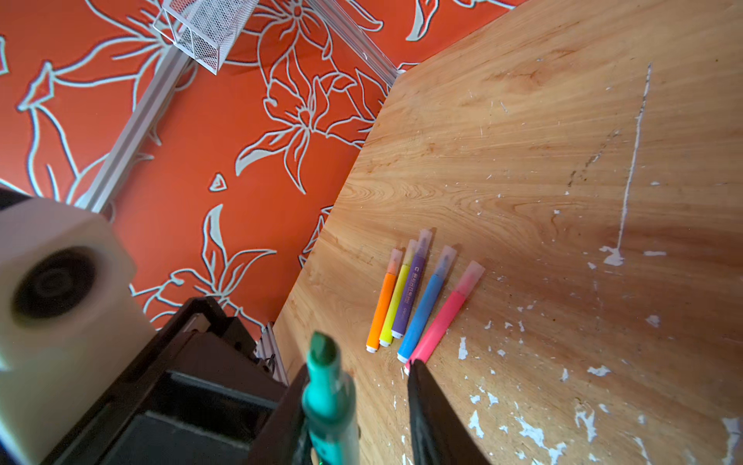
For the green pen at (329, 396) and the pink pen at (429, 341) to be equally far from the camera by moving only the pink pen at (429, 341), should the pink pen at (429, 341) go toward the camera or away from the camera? Toward the camera.
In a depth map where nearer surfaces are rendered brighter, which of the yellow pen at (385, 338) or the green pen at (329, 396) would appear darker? The yellow pen.
